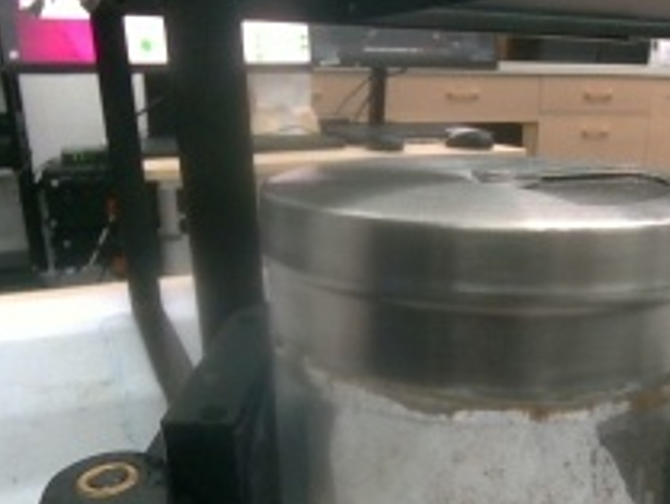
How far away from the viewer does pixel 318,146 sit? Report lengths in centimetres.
144.4 cm
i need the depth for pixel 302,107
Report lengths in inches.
64.2 in
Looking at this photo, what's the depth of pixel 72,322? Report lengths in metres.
0.348 m
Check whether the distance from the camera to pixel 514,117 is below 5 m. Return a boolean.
true
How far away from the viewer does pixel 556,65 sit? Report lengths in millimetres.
2710 mm
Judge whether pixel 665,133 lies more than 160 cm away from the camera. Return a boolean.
true
